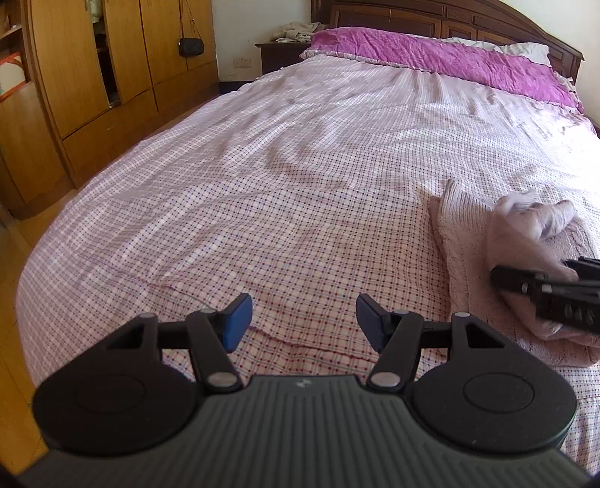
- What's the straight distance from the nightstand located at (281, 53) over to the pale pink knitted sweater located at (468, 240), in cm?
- 177.7 cm.
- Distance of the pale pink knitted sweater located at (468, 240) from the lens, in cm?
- 26.0 cm.
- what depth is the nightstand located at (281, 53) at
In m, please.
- 1.553 m.
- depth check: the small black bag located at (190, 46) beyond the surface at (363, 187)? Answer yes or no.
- Yes.
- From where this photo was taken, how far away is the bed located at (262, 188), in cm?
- 35.5 cm.
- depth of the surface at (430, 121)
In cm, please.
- 56.5 cm.
